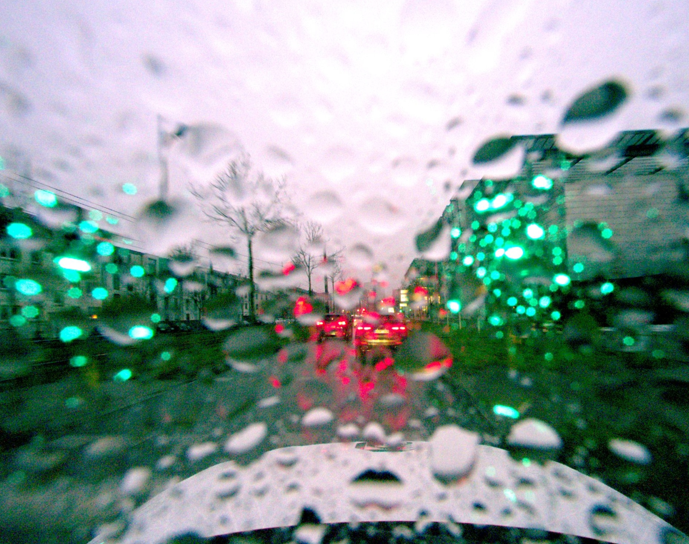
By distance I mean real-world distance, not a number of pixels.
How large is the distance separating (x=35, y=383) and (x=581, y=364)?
42.5 ft

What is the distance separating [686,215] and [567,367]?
38066 millimetres

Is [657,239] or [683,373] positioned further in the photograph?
[657,239]

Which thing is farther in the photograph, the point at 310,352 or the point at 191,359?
the point at 310,352

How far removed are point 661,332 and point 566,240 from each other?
2108 cm

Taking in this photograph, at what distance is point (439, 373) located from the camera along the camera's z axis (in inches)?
330

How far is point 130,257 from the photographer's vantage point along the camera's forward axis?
194 feet

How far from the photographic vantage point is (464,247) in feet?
165

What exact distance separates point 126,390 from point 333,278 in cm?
3529

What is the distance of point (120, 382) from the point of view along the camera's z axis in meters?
8.73

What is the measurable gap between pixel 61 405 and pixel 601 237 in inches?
1591

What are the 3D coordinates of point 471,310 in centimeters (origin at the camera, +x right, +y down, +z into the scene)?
(2100, 616, 5526)

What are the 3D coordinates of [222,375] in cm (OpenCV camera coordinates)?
(-306, 262, 900)

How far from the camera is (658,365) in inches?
284

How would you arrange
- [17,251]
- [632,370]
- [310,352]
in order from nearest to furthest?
1. [632,370]
2. [310,352]
3. [17,251]

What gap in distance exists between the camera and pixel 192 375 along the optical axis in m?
9.05

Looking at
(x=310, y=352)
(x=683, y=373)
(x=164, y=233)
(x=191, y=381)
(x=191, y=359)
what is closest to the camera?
(x=683, y=373)

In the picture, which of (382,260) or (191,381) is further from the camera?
(382,260)

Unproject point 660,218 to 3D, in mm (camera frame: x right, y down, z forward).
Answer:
(31194, -5293, 32173)

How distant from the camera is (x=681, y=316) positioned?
24.2m

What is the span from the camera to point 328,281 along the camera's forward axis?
4269cm

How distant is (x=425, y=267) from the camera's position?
48.1 meters

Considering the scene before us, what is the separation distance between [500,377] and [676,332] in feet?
44.1
